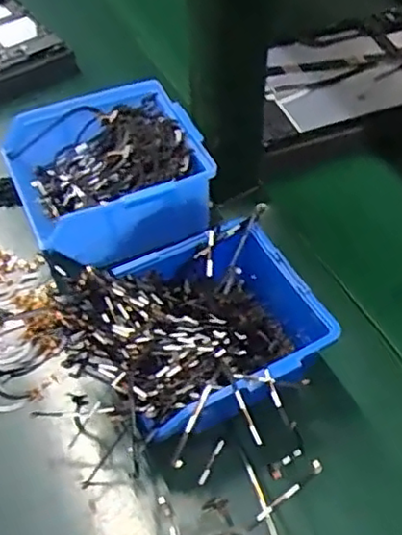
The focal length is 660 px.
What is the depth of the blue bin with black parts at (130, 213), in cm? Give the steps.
Edge pixels: (22, 205), (203, 142)
True size: about 14.6 cm
Size in the image = sqrt((203 - 22)^2 + (205 - 142)^2) = 192 px
Depth = focal length * true size / size in the image = 660 * 14.6 / 192 = 50.2 cm
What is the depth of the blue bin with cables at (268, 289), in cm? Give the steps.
Edge pixels: (141, 418), (334, 342)
True size: about 13.1 cm
Size in the image = sqrt((334 - 141)^2 + (418 - 342)^2) = 207 px
Depth = focal length * true size / size in the image = 660 * 13.1 / 207 = 41.8 cm
